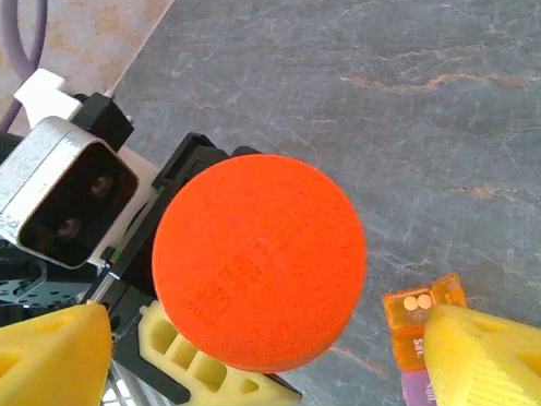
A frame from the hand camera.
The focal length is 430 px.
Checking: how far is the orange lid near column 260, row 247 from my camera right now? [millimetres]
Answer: About 96 mm.
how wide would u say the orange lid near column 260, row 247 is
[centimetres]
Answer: About 4.7 cm.
